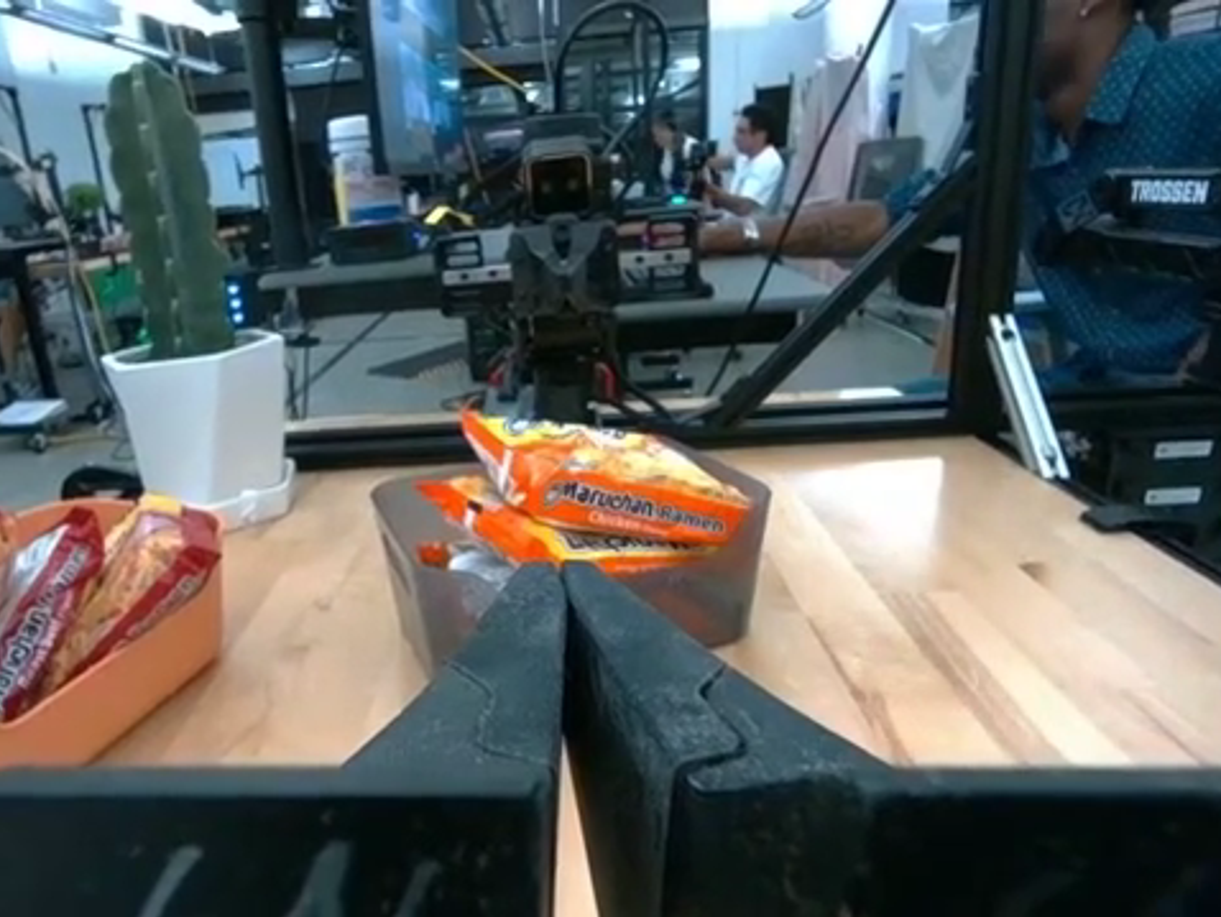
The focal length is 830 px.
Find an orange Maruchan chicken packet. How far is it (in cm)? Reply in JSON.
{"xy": [599, 481], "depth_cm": 40.6}
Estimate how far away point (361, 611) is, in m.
0.510
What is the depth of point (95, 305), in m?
4.430
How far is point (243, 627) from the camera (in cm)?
50.5
